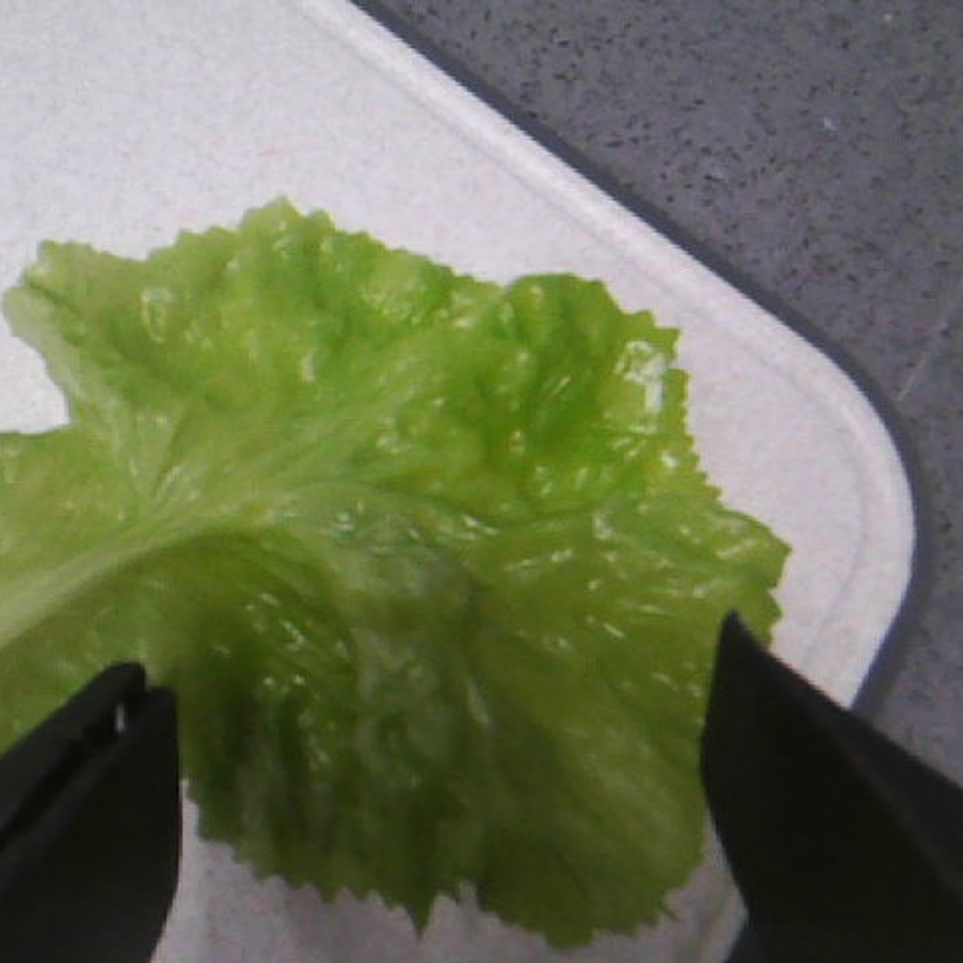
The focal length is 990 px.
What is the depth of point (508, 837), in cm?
12.9
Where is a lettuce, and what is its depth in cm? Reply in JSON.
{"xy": [386, 500], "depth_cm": 14.7}
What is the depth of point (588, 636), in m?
0.15
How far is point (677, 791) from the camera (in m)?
0.14
